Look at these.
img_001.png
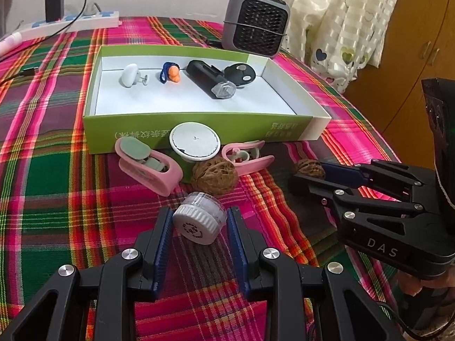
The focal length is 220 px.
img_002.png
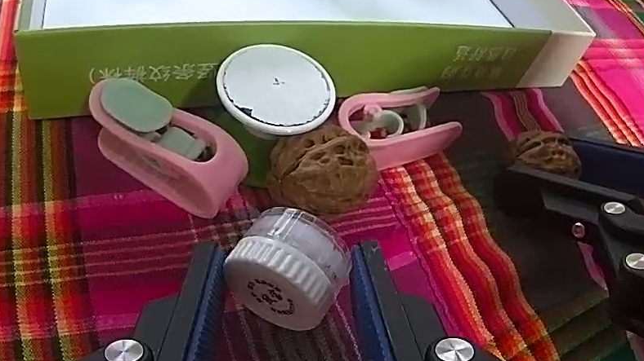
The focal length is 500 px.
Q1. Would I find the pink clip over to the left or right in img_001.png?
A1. left

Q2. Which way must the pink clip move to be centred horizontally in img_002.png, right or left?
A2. right

